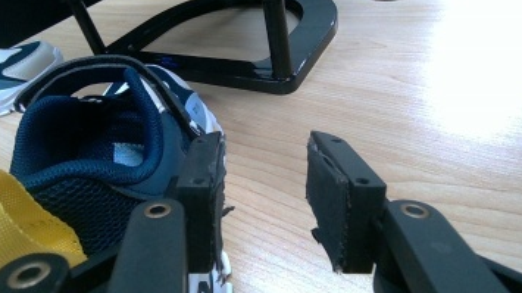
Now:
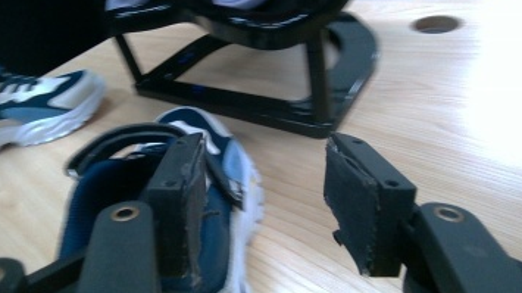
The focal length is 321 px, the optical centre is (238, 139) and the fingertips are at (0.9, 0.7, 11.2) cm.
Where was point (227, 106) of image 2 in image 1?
[191, 70]
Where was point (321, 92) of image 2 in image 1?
[280, 46]
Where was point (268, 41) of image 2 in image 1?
out of view
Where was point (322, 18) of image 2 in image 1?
out of view
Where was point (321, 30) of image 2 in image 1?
out of view
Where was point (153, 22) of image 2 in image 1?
out of view
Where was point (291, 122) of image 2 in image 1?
[253, 81]
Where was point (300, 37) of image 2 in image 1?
out of view
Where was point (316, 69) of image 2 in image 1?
[275, 21]
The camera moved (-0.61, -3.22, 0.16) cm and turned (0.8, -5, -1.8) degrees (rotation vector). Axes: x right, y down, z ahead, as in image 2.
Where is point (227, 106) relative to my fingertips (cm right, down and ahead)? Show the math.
Same point in image 1: (191, 70)
Lens distortion: small
Without the rotation = (191, 70) rotated by (-0.8, 5, 1.8) degrees = (222, 74)
Parallax in y = 74 - 106 = -32 px
Pixels from centre = 74 - 139 = -65 px
Depth = (focal length × move down - pixels from centre × move ahead) / parallax = (321 × (-3.22) - (-65) × 0.16) / (-32) = (-1033.62 - (-10.4)) / (-32) = -1023.22 / (-32) = 32.0 cm
Right of the camera = (x - centre x) × depth / focal length = (227 - 238) × 32.0 / 321 = -1.1 cm
Down from the camera = (y - centre y) × depth / focal length = (106 - 139) × 32.0 / 321 = -3.3 cm
Offset = (right, down, depth) - fingertips = (-1.1, -3.3, 32.0) - (0.9, 0.7, 11.2) = (-2.0, -4.0, 20.8) cm
Between the fingers? no
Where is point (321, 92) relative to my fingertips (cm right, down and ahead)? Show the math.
Same point in image 1: (280, 46)
Lens distortion: small
Without the rotation = (280, 46) rotated by (-0.8, 5, 1.8) degrees = (312, 51)
Parallax in y = 51 - 92 = -41 px
Pixels from centre = 51 - 139 = -88 px
Depth = (focal length × move down - pixels from centre × move ahead) / parallax = (321 × (-3.22) - (-88) × 0.16) / (-41) = (-1033.62 - (-14.08)) / (-41) = -1019.54 / (-41) = 24.9 cm
Right of the camera = (x - centre x) × depth / focal length = (321 - 238) × 24.9 / 321 = 6.4 cm
Down from the camera = (y - centre y) × depth / focal length = (92 - 139) × 24.9 / 321 = -3.6 cm
Offset = (right, down, depth) - fingertips = (6.4, -3.6, 24.9) - (0.9, 0.7, 11.2) = (5.5, -4.3, 13.7) cm
Between the fingers? no
